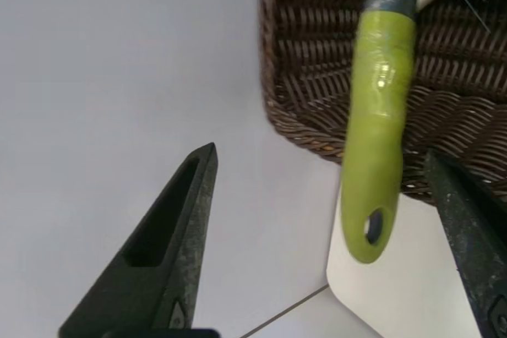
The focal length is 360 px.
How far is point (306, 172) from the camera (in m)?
0.337
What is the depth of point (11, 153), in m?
0.185
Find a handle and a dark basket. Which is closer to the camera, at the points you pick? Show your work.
Handle: pixel (377, 135), depth ≈ 17.7 cm
Dark basket: pixel (495, 107), depth ≈ 21.4 cm
Compare the depths: 17.7 < 21.4
Answer: handle
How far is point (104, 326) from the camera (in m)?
0.063
